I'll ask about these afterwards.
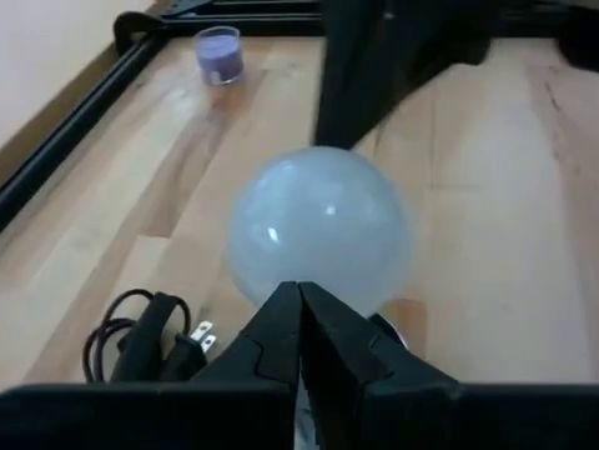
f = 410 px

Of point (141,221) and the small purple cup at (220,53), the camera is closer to point (141,221).
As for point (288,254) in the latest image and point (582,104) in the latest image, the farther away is point (582,104) in the latest image.
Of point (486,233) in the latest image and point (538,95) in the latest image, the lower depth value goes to point (486,233) in the latest image.
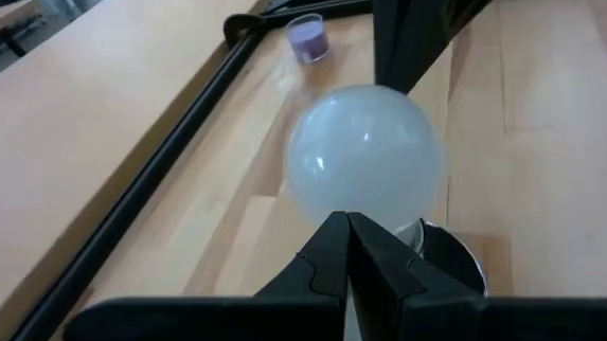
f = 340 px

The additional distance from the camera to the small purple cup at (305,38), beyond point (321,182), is 12.0 inches.
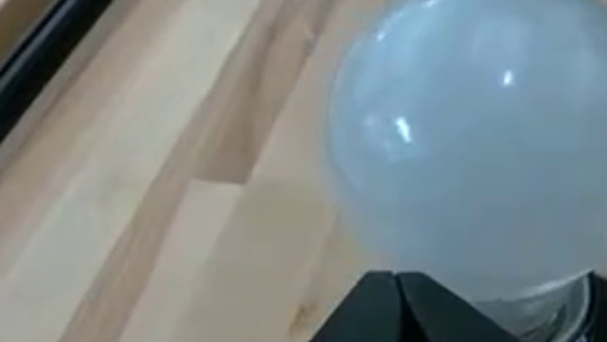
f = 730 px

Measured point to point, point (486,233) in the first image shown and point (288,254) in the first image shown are 8.3 inches apart.
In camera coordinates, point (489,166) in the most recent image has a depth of 4.9 inches.
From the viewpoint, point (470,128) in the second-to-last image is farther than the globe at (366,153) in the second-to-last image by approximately 6.6 inches.
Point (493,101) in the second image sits 11.9 inches from the camera.
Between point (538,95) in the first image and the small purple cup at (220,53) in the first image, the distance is 12.1 inches.
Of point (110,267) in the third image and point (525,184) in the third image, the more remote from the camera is point (110,267) in the third image.
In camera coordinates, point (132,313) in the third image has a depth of 11.3 inches.
